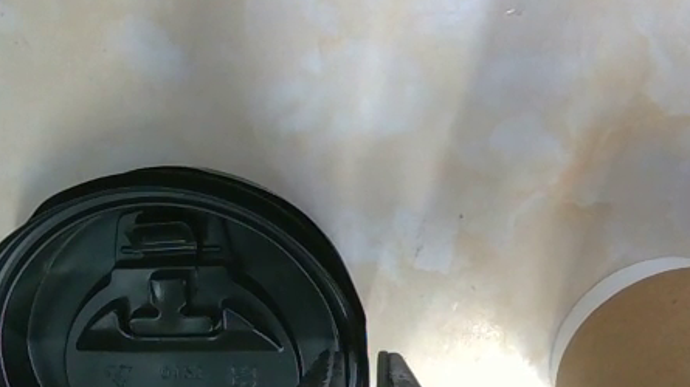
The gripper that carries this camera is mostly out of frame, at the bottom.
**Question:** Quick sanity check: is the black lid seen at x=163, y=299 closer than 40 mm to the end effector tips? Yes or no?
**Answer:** no

